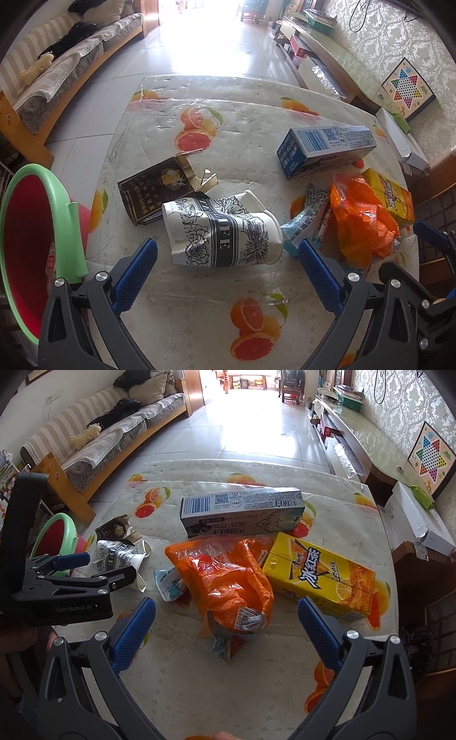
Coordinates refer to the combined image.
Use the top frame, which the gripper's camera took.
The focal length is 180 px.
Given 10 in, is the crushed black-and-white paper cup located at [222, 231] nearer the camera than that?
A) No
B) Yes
B
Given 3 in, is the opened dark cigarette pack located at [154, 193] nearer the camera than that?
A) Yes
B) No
B
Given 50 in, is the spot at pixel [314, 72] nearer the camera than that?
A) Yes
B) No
A
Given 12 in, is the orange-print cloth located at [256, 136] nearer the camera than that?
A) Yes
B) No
A
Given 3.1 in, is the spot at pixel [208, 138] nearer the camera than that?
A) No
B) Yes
A
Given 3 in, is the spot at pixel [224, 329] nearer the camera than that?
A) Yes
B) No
B
